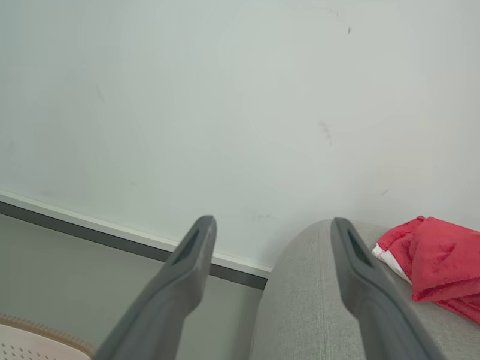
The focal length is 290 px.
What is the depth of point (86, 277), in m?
0.639
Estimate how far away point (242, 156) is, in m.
0.586
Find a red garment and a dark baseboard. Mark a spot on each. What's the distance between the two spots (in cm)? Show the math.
Red garment: at (452, 258), depth ≈ 29.1 cm
Dark baseboard: at (237, 275), depth ≈ 73.9 cm
Offset across the image ≈ 30.3 cm
Depth offset = 73.9 - 29.1 = 44.8 cm
Total distance = sqrt(offset across the image^2 + depth offset^2) = sqrt(30.3^2 + 44.8^2) = 54.1 cm
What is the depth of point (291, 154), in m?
0.576
